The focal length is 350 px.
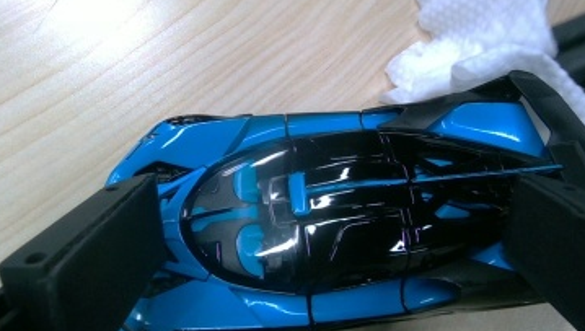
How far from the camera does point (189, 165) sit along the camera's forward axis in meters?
0.099

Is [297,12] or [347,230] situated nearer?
[347,230]

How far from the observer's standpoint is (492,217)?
84 millimetres

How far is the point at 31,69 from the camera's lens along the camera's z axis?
143 mm

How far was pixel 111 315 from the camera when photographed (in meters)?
0.064

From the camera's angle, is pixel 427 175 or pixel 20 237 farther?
pixel 20 237

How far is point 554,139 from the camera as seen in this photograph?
101mm

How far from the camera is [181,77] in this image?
14.5 centimetres

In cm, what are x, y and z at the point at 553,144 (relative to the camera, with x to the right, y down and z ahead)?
(7.5, -0.6, 10.0)

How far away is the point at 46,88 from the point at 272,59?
0.298ft

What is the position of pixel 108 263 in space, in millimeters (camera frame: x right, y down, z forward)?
(-33, 18, 63)

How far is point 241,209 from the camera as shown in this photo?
0.296 feet

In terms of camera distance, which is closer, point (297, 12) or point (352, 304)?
point (352, 304)

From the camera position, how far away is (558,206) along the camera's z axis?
6.8cm

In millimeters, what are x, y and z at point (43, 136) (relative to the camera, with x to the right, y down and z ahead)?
(-91, -11, 129)

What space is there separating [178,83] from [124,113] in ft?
0.077

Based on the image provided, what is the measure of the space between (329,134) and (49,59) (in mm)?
126

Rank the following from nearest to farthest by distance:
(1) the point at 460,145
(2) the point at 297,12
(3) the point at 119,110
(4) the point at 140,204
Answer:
(4) the point at 140,204 < (1) the point at 460,145 < (3) the point at 119,110 < (2) the point at 297,12

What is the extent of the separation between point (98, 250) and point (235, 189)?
37 mm

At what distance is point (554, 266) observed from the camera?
0.069 m

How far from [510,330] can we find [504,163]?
55 millimetres

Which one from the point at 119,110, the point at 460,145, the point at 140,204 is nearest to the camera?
the point at 140,204

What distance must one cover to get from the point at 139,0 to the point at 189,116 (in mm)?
95
